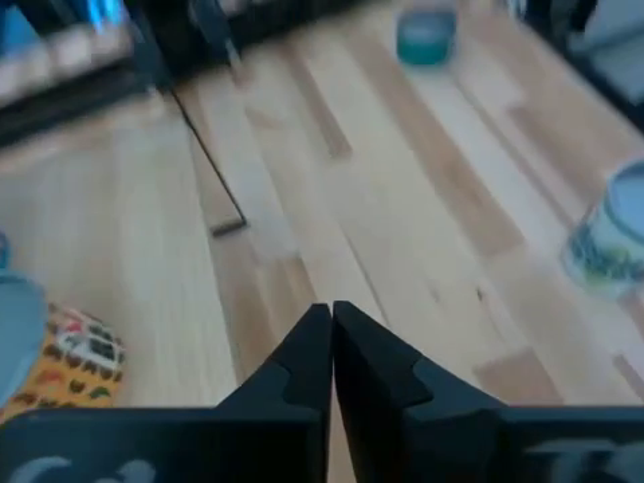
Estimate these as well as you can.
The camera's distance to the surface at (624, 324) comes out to 33 centimetres.
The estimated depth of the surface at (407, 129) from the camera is 44 centimetres.
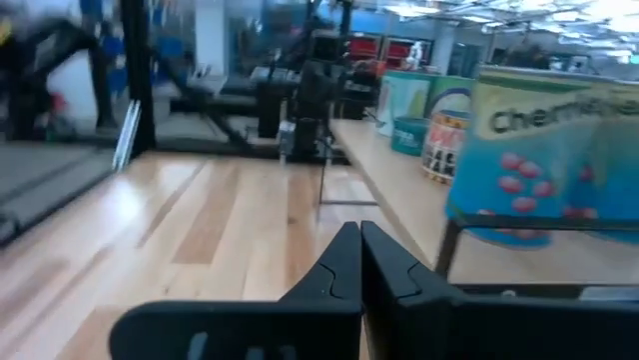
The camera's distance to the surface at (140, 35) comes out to 66 centimetres.
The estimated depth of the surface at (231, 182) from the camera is 62 centimetres.
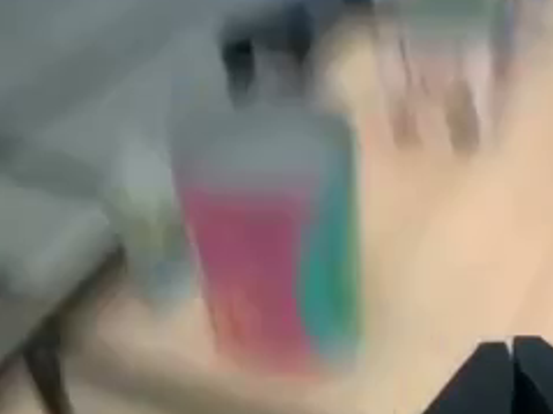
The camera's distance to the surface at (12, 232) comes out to 199 centimetres.
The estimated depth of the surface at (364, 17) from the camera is 86 centimetres.
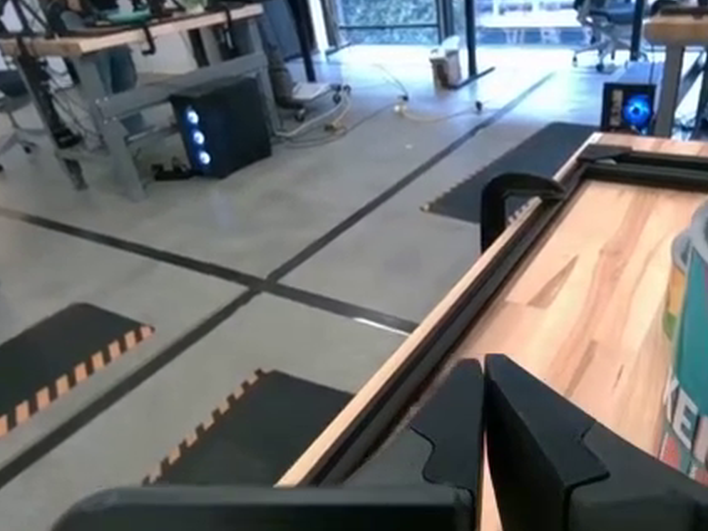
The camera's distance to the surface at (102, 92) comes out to 312 centimetres.
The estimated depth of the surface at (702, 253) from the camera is 10 centimetres.
